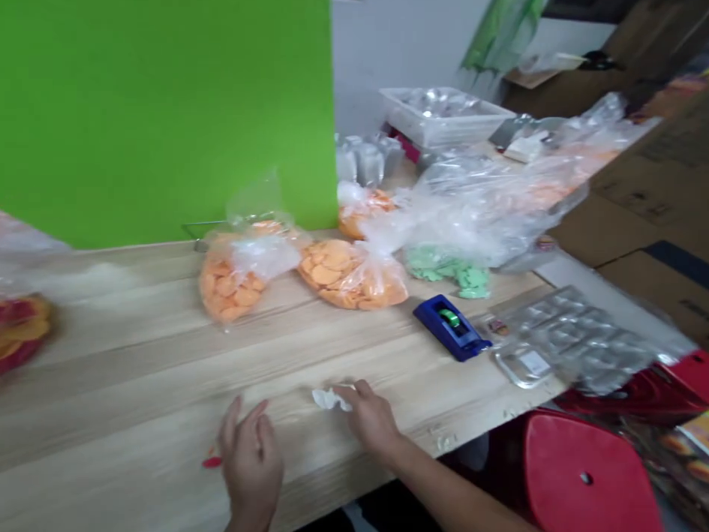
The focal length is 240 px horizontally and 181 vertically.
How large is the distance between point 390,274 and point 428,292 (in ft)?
0.42

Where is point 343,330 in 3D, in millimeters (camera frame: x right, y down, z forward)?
(-21, 174, 486)

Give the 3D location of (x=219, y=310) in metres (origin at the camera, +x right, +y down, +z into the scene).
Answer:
(-0.258, 0.114, 0.474)

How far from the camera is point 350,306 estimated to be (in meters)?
0.49

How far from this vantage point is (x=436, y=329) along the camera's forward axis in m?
0.45

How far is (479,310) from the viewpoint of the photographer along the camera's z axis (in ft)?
1.70

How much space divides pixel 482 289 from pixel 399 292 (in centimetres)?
20.7

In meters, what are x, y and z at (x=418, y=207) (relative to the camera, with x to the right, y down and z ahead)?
(0.130, -0.158, 0.469)

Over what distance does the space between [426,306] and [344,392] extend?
0.23 m

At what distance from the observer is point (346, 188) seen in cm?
61.9

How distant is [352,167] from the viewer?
0.62m

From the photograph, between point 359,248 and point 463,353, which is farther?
point 359,248

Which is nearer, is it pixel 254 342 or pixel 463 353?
pixel 463 353

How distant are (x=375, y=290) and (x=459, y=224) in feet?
0.75

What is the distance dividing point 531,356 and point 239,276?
572 mm

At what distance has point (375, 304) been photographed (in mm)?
488

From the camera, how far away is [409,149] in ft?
2.94

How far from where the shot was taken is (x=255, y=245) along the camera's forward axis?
1.513 feet

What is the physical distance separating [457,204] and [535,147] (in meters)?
0.89

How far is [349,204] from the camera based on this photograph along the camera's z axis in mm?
606
